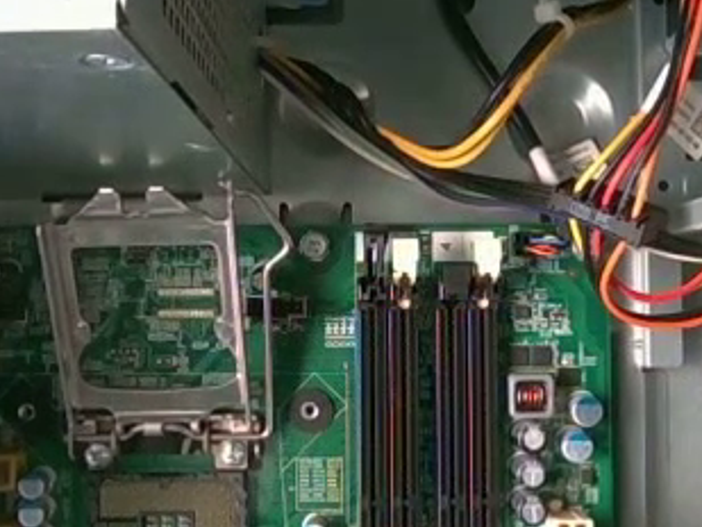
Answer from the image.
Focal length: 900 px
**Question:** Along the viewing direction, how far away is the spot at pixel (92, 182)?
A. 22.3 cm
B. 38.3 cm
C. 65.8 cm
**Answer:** A

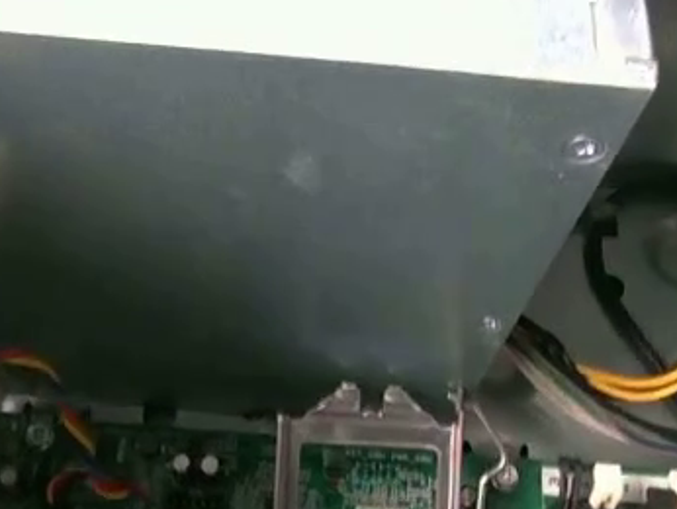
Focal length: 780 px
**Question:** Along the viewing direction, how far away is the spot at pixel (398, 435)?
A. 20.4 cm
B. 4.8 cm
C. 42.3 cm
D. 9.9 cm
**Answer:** A

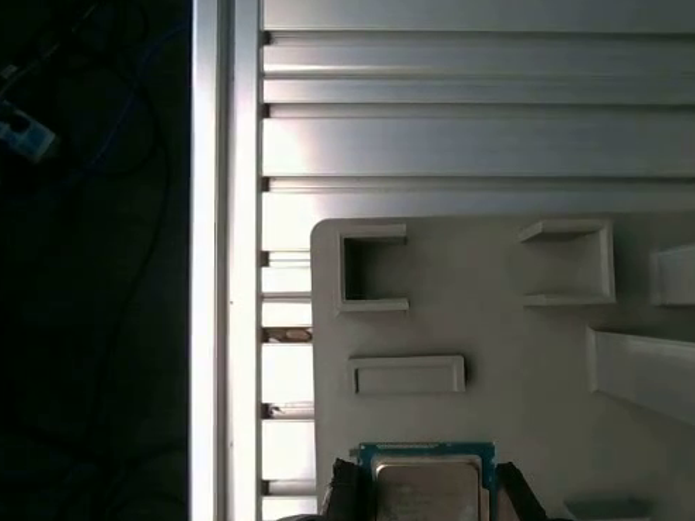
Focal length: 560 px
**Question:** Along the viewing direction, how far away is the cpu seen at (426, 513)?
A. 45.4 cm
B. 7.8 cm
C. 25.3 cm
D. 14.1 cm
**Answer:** D

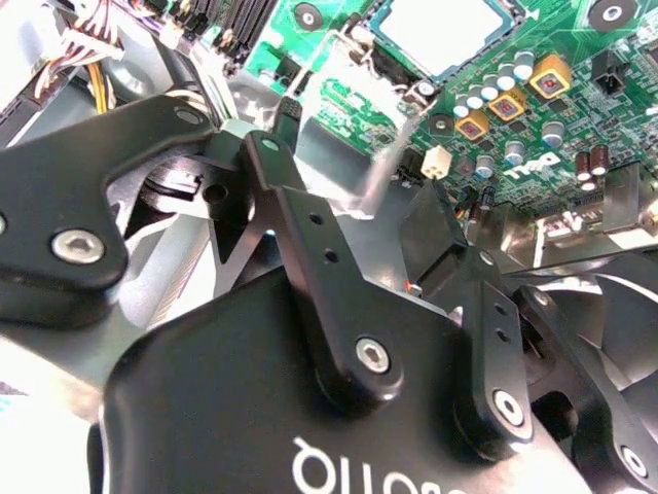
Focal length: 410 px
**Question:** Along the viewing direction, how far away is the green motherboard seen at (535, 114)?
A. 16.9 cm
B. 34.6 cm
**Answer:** A

